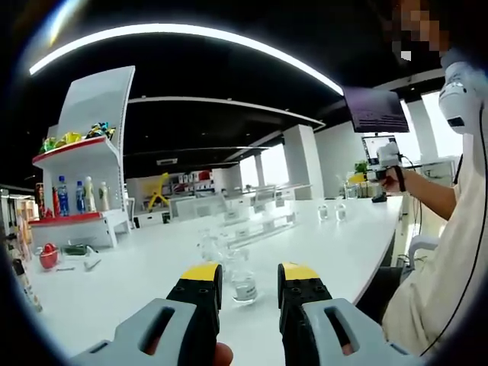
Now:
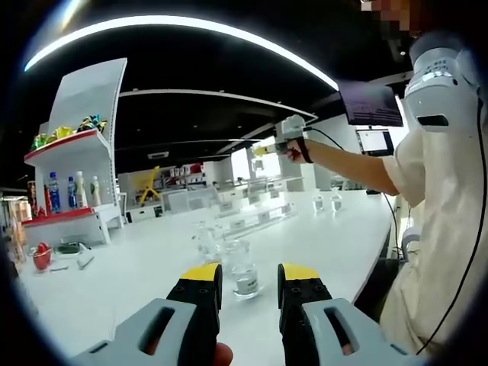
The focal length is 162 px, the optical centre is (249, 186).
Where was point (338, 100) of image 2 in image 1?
[343, 107]
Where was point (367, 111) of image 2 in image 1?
[373, 118]
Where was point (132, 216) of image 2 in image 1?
[139, 222]
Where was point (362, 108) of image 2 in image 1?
[368, 115]
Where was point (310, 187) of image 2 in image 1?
[317, 195]
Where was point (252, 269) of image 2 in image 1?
[251, 277]
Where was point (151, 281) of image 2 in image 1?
[156, 285]
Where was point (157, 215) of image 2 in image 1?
[165, 221]
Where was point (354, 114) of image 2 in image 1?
[359, 122]
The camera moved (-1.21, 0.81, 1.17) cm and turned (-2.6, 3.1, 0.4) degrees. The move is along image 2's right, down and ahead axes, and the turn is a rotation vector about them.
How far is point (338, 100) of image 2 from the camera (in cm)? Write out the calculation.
In image 1: (343, 107)
Lens distortion: too large to triangulate
Depth by eye ≈ 370.3 cm
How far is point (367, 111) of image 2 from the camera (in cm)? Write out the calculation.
In image 1: (373, 118)
Lens distortion: too large to triangulate
Depth by eye ≈ 81.6 cm
